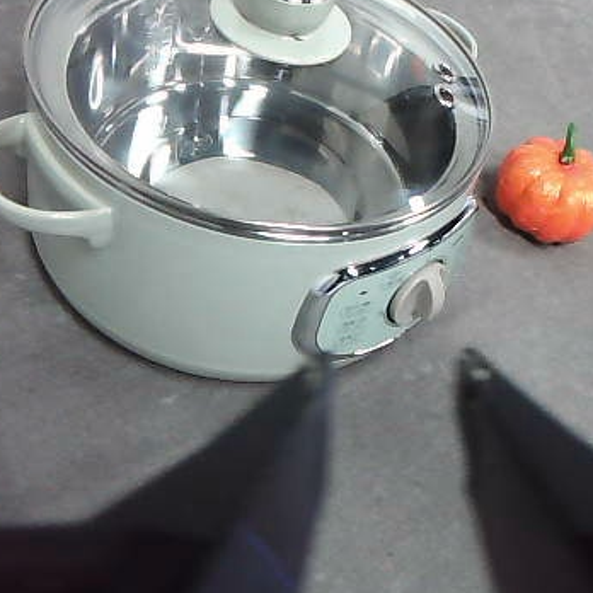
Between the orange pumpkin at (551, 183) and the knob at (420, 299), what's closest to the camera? the knob
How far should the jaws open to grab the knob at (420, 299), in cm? Maybe 3.5 cm.
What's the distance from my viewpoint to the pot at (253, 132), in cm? Around 53.4 cm.
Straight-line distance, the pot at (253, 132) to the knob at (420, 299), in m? ~0.202 m
